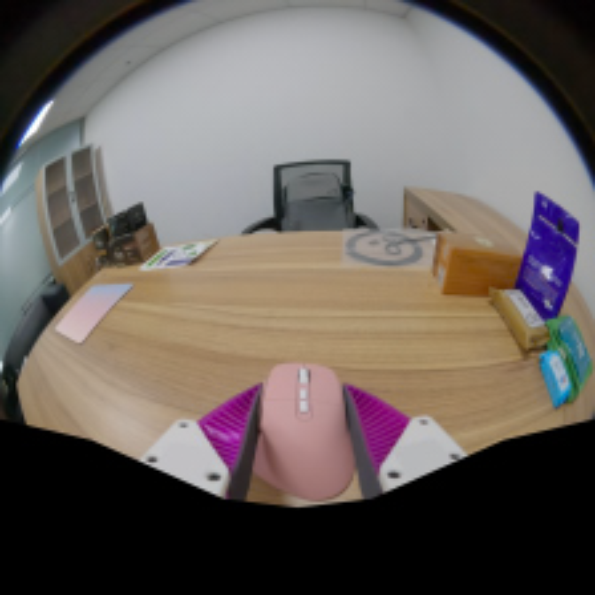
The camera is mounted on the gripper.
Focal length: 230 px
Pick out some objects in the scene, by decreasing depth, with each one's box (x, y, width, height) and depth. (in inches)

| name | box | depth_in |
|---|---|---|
| black mesh office chair | [242, 159, 135, 75] | 40.7 |
| white paper booklet | [141, 239, 77, 32] | 21.7 |
| brown cardboard box | [109, 223, 50, 43] | 20.8 |
| brown cardboard box | [433, 231, 88, 64] | 10.1 |

